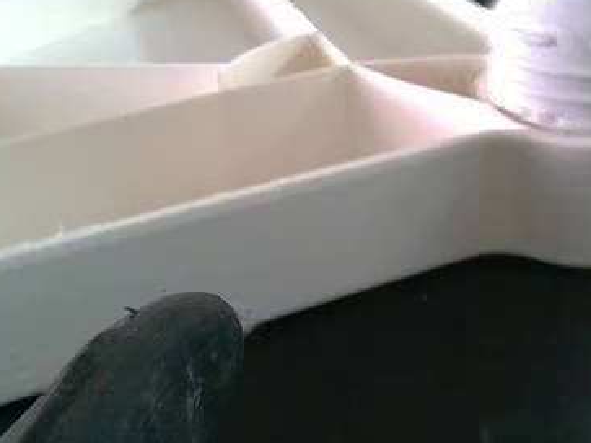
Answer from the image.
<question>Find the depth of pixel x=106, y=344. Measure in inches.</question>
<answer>3.2 inches</answer>
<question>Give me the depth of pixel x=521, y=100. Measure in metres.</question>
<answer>0.145 metres</answer>
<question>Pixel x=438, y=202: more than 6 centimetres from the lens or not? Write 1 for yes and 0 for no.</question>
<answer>1</answer>
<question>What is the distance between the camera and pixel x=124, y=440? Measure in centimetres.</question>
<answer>6.5 centimetres</answer>
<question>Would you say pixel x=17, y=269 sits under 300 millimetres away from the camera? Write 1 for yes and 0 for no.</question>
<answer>1</answer>
